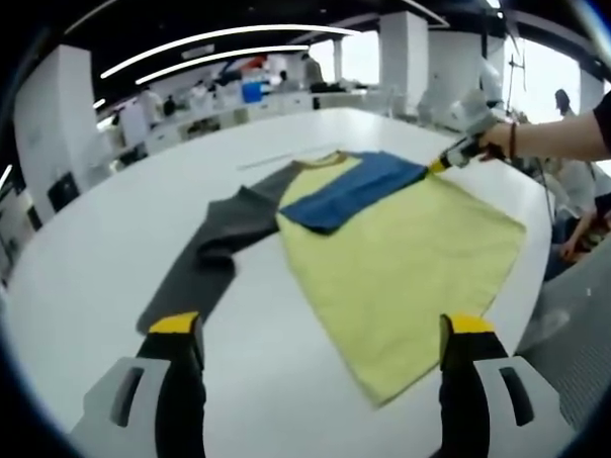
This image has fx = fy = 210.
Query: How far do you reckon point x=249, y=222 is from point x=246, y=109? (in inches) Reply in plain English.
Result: Around 85.2 inches, point to point.
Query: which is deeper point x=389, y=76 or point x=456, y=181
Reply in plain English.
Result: It's point x=389, y=76.
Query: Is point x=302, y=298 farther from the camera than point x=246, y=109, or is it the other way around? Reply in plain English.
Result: Point x=246, y=109 is deeper.
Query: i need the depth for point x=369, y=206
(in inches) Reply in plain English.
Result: That's 12.1 inches.
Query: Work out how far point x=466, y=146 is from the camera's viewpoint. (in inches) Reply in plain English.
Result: It's about 10.7 inches away.
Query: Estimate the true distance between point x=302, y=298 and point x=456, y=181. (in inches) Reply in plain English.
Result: The distance is about 15.5 inches.
